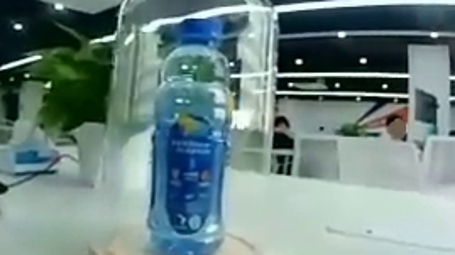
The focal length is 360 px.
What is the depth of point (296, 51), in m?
5.00
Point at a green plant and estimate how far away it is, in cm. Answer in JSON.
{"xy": [76, 73], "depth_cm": 54.7}
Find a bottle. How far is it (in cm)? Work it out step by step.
Location: (185, 222)
Edge pixels: (153, 137), (227, 140)
Span in pixels = sqrt((227 - 153)**2 + (140 - 137)**2) = 74 px
Physical span ~ 6.2 cm
Depth = focal length * physical span / span in pixels = 360 * 6.2 / 74 = 30.2 cm
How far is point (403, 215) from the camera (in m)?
0.59
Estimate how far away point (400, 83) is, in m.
4.73
